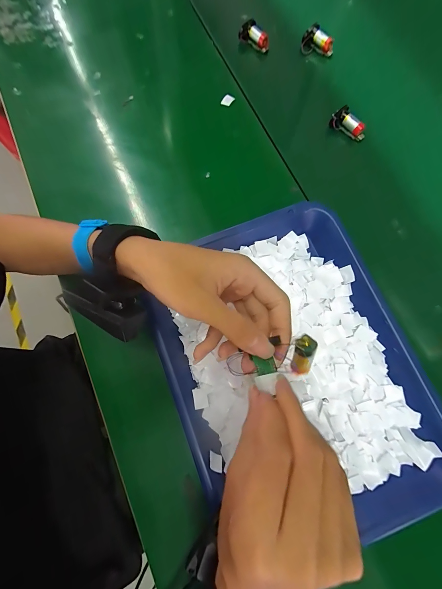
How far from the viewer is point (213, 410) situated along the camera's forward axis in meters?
0.274

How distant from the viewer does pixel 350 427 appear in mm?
272

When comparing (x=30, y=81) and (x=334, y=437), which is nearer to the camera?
(x=334, y=437)

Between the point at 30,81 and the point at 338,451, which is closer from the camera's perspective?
the point at 338,451

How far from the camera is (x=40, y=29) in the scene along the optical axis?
42.1 centimetres

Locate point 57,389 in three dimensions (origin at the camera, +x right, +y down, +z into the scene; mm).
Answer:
(-202, 117, 318)

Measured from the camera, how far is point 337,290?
0.308m

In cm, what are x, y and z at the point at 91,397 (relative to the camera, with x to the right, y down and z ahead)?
(-16.7, 13.4, 33.3)

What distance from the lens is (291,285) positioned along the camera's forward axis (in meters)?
0.311

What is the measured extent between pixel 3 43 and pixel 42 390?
558 mm

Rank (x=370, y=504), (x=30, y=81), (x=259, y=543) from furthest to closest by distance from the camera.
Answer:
(x=30, y=81), (x=370, y=504), (x=259, y=543)

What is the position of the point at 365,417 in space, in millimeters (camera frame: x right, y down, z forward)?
(155, 132, 275)

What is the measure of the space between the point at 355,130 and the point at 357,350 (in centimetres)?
30.7

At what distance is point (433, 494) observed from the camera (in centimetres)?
24.8

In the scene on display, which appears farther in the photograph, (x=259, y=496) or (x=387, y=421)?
(x=387, y=421)

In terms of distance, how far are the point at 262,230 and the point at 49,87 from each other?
0.424 m

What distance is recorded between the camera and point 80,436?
319 millimetres

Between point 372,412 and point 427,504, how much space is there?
0.284 feet

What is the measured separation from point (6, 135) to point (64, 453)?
147.9 centimetres

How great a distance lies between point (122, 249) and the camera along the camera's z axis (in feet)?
0.661

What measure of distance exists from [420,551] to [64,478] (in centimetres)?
54.2

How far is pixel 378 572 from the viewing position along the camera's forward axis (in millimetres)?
409

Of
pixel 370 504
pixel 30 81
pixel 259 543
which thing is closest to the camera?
pixel 259 543
